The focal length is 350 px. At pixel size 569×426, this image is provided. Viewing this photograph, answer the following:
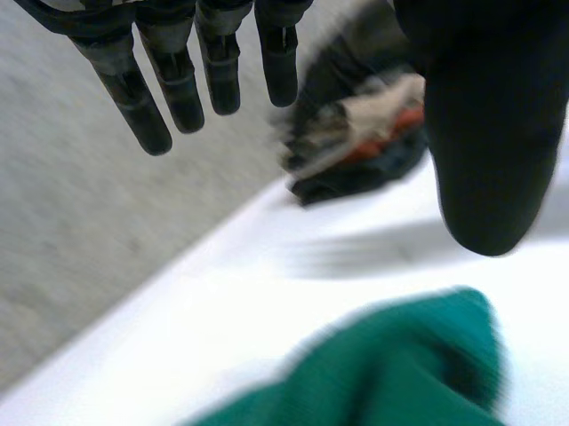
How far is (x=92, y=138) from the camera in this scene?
63.2cm

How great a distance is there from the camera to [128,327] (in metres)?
0.505

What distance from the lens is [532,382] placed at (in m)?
0.183

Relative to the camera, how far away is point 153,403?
31.2 cm

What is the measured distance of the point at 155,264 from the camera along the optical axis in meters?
0.686

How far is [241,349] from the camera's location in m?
0.325

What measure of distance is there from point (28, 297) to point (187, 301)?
26.6 centimetres

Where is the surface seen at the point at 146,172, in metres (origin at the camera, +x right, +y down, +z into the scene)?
(-0.279, -0.087, 0.697)

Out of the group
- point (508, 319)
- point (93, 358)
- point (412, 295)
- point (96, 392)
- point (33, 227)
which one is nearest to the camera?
point (508, 319)

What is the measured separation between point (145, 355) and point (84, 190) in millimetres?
351

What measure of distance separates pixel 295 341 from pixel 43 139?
547 millimetres

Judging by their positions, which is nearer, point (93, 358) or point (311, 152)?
point (93, 358)

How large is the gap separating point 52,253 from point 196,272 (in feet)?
0.765

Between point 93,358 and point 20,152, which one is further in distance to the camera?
point 20,152

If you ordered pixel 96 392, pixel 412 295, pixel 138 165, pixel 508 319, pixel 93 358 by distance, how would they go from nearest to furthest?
pixel 508 319, pixel 412 295, pixel 96 392, pixel 93 358, pixel 138 165

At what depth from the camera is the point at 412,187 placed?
1.580ft

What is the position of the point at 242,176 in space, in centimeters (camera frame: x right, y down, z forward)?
(-10.8, -10.0, 87.5)

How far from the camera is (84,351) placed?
0.505m

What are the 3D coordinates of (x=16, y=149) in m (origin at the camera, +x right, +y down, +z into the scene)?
(-0.426, -0.106, 0.547)

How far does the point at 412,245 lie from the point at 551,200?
128mm

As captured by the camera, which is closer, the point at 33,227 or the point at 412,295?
the point at 412,295

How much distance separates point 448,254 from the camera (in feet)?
1.032

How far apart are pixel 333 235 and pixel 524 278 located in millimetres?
236
